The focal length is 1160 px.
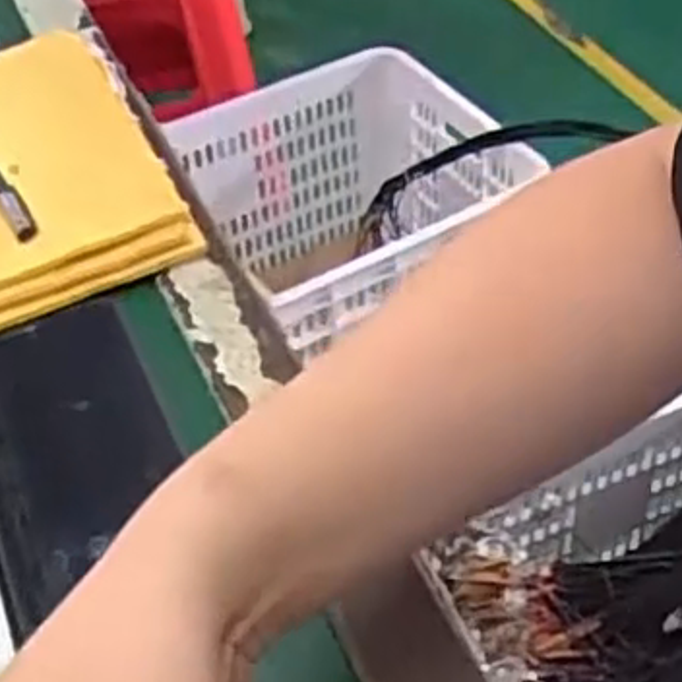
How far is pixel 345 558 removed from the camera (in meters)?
0.34

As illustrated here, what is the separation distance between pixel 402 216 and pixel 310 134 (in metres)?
0.20

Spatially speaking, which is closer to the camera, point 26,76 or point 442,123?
point 26,76

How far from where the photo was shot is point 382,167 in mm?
1767

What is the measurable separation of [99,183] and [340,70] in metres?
1.06

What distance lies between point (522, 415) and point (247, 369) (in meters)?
0.17

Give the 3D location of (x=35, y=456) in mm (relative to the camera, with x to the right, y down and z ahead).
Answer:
(-124, 47, 477)

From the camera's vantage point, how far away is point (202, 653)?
289 millimetres

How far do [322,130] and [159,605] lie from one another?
4.744ft

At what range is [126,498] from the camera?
1.584 ft

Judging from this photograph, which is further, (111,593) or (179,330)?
(179,330)

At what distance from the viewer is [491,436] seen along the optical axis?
0.36 meters

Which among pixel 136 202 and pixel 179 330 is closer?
pixel 179 330

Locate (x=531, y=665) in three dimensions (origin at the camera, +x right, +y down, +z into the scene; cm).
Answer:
(14.7, 24.9, 89.3)

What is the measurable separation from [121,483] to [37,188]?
0.661ft

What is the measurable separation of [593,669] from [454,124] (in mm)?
858

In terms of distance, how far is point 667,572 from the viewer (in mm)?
962

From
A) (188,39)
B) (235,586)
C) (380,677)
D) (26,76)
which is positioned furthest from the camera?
(188,39)

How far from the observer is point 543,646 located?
2.983 feet

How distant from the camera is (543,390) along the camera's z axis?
0.37 metres

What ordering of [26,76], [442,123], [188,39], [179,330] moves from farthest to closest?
[188,39] > [442,123] > [26,76] > [179,330]

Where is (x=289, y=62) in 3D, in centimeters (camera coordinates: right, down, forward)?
(-12.3, -66.9, 278.8)

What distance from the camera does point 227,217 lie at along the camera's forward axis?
1737mm
